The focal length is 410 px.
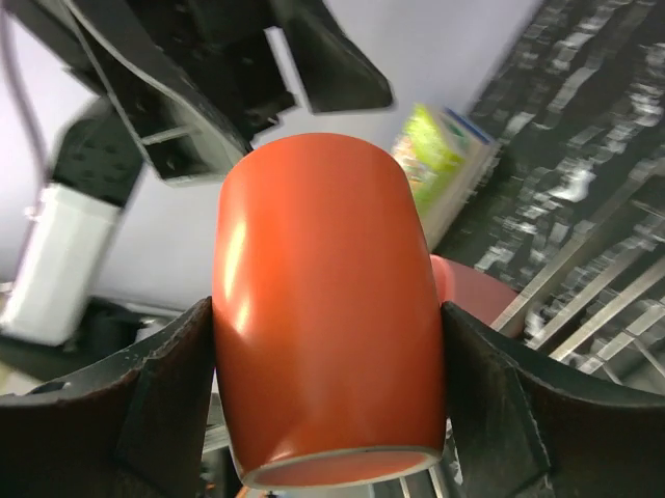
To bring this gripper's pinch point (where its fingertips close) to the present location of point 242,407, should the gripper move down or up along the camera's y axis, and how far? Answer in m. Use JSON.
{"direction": "down", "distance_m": 0.021}

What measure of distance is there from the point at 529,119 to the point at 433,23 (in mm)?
205

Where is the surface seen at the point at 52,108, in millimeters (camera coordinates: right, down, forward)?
(-399, -204, 565)

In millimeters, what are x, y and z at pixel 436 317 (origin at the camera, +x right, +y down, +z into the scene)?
(30, 20, 123)

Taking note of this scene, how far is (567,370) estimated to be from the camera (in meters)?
0.083

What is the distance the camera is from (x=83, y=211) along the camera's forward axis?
0.307m

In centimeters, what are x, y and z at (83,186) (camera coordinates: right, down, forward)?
(-18.5, -4.9, 29.5)

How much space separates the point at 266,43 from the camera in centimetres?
22.5

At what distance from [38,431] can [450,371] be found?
0.343 ft

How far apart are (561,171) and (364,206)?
14.12 inches

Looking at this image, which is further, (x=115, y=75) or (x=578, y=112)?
(x=578, y=112)

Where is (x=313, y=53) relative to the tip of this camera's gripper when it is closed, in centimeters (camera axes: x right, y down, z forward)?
(-0.9, -11.4, 4.2)

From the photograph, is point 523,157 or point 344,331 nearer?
point 344,331

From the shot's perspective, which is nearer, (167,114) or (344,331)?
(344,331)

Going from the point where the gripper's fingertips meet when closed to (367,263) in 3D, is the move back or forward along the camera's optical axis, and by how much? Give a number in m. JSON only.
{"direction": "back", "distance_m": 0.035}

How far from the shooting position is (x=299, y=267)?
0.111m

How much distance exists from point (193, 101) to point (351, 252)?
0.095 meters

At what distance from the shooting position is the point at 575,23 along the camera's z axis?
1.412 ft

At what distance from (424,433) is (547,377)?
40 millimetres

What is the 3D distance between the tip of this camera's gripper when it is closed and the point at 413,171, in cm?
43.4

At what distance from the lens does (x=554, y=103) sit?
1.416ft

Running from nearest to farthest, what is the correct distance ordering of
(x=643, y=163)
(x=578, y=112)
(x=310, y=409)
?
(x=310, y=409), (x=643, y=163), (x=578, y=112)

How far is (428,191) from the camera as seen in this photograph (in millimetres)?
516

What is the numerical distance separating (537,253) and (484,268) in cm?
7.3

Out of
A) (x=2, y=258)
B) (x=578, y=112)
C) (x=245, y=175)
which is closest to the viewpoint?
(x=245, y=175)

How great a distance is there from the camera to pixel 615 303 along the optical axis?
325 millimetres

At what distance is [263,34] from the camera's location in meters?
0.220
